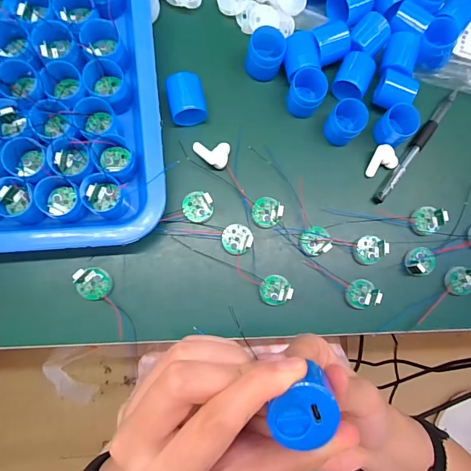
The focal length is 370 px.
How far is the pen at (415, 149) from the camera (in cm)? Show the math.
Edge pixels: (457, 90), (374, 202)
True span parallel to the image plane ≈ 12.7 cm
Apparent span = sqrt((457 - 374)^2 + (202 - 90)^2) = 139 px
Distance = focal length * true span / apparent span = 370 * 12.7 / 139 = 33.8 cm
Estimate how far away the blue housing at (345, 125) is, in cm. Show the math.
Edge pixels: (362, 101), (329, 143)
True span parallel to the image plane ≈ 4.6 cm
Apparent span = sqrt((362 - 329)^2 + (143 - 101)^2) = 53 px
Distance = focal length * true span / apparent span = 370 * 4.6 / 53 = 32.1 cm
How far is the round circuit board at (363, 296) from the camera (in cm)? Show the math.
Edge pixels: (344, 294), (382, 294)
True span parallel to the image plane ≈ 3.3 cm
Apparent span = 382 - 344 = 38 px
Distance = focal length * true span / apparent span = 370 * 3.3 / 38 = 32.1 cm
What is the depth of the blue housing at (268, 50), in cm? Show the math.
Edge pixels: (265, 25), (265, 82)
True span parallel to the image plane ≈ 4.7 cm
Apparent span = 82 - 25 = 57 px
Distance = focal length * true span / apparent span = 370 * 4.7 / 57 = 30.5 cm
